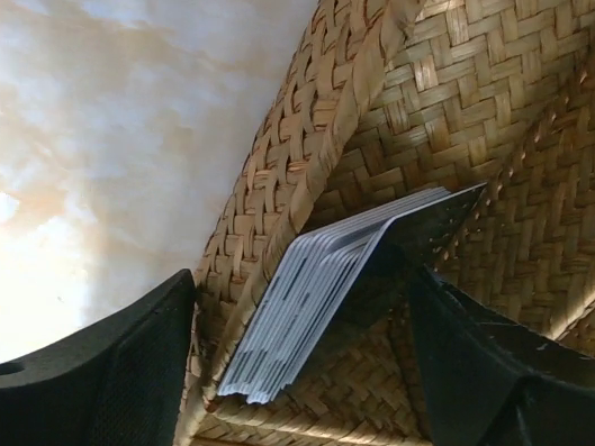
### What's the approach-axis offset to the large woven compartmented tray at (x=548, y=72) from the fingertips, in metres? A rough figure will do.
~0.05 m

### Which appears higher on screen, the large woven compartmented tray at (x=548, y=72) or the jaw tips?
the large woven compartmented tray at (x=548, y=72)

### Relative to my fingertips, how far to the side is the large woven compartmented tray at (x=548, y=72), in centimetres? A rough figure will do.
right: 7 cm

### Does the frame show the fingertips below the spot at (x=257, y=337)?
no

